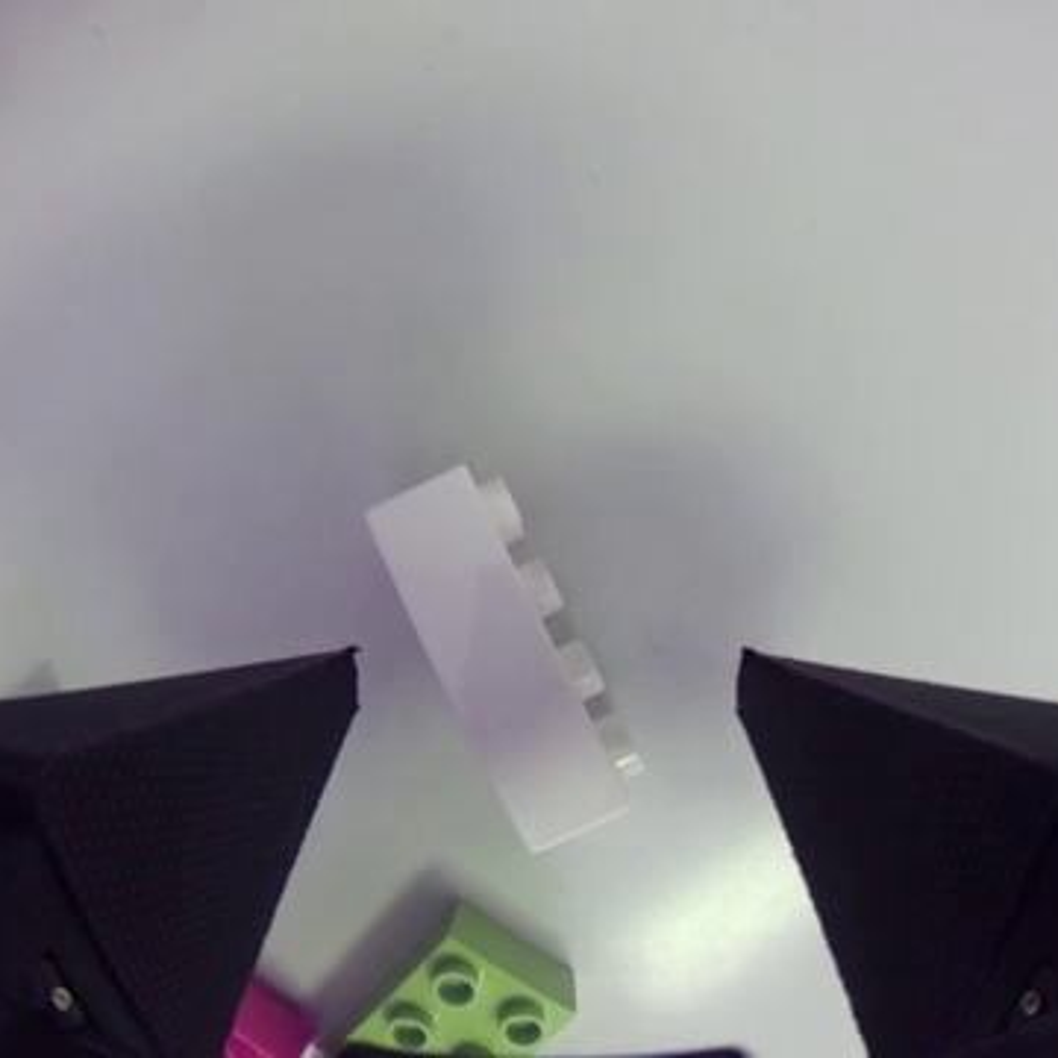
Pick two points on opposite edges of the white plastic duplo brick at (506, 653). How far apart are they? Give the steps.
Real size ≈ 6.3 cm
Endpoints: (421, 481), (593, 826)
Size in the image = √((593 − 421)² + (826 − 481)²) = 385 px
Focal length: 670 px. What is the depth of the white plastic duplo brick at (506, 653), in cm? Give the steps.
Distance = focal length × real size / size in the image = 670 × 6.3 / 385 = 11.0 cm
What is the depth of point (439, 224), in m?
0.153
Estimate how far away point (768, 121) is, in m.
0.161
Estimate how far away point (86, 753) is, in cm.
4.5
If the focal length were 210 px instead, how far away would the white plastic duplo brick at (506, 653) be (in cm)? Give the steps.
Distance = focal length × real size / size in the image = 210 × 6.3 / 385 = 3.4 cm
